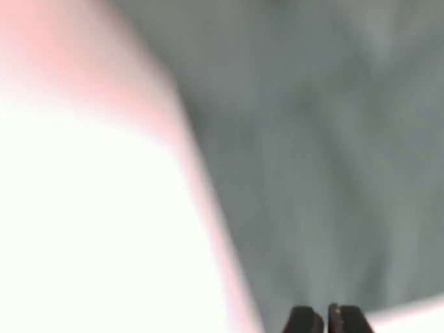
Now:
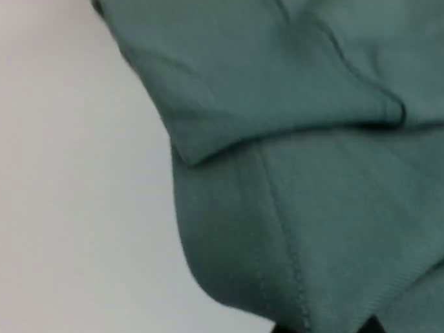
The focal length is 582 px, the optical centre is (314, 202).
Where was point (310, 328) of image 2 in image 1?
on the gripper
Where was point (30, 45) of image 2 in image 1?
out of view
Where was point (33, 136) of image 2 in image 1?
out of view
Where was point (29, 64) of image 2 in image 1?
out of view
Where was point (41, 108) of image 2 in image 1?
out of view
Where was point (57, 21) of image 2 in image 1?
out of view
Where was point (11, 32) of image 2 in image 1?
out of view
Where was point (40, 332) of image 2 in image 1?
out of view
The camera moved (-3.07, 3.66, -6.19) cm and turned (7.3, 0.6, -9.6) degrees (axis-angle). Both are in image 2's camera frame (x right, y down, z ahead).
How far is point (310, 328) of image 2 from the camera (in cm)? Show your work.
In image 1: it moves with the camera, so can't triangulate
Estimated depth ~ 9.9 cm
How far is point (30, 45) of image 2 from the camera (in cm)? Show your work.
In image 1: out of view, so can't triangulate
Estimated depth ~ 25.0 cm
